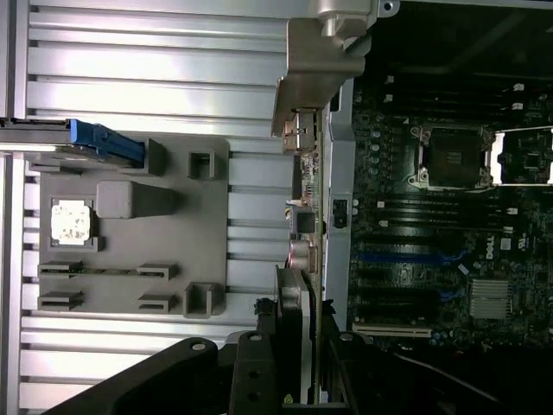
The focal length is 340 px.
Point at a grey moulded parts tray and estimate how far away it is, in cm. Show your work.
Pixel: (133, 238)
Endpoints: (40, 223), (225, 226)
Span in the image = √((225 − 40)² + (226 − 223)²) = 185 px
Physical span ≈ 21.4 cm
Depth = focal length × physical span ÷ span in the image = 340 × 21.4 ÷ 185 = 39.3 cm
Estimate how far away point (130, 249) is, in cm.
39.8
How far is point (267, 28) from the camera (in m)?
0.40
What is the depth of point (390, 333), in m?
0.38
